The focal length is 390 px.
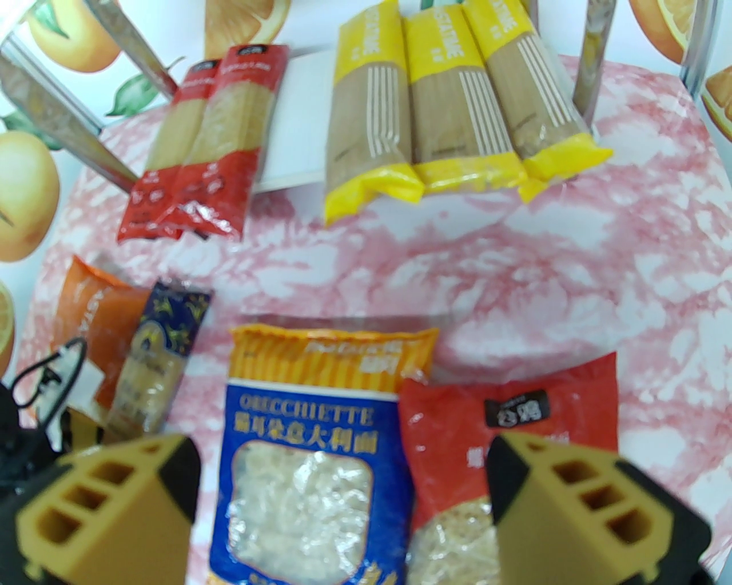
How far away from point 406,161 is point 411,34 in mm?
199

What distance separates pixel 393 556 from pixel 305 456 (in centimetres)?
10.4

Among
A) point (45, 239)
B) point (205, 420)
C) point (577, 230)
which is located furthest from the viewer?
point (45, 239)

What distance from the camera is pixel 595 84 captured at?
0.672 feet

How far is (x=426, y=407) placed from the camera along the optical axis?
24.6 centimetres

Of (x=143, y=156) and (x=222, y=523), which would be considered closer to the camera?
(x=222, y=523)

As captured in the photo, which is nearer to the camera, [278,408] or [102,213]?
[278,408]

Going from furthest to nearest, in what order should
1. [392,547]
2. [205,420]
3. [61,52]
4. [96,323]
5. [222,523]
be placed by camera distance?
[61,52] → [96,323] → [205,420] → [222,523] → [392,547]

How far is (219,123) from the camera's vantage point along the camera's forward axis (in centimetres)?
34.3

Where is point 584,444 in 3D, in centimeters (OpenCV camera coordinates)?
(16.4, 11.4, 19.8)

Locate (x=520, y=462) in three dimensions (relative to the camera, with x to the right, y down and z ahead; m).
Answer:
(0.041, 0.043, 0.073)

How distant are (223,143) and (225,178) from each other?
45 millimetres

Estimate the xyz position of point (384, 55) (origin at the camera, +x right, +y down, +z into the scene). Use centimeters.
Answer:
(3.9, -20.5, 30.7)

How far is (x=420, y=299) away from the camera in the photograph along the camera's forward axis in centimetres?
32.2

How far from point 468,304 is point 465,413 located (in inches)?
4.05

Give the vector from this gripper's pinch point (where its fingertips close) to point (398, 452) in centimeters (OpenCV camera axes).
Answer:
(3.6, 7.3, 15.3)

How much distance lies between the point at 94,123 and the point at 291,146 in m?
0.69

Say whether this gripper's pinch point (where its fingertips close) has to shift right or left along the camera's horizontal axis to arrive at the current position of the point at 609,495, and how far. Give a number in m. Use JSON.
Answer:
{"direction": "right", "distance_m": 0.054}

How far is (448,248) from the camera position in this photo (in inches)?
13.04

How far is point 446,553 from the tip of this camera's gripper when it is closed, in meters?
0.19

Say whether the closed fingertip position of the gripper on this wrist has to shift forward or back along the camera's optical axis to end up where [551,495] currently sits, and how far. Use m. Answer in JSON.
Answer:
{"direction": "back", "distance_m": 0.033}

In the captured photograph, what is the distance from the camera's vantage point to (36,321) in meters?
0.51

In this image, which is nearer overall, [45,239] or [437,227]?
[437,227]

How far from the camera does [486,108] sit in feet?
0.86

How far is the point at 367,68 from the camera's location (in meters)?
0.30

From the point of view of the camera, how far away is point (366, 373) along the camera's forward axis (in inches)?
10.33

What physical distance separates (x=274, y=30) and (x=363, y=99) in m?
0.32
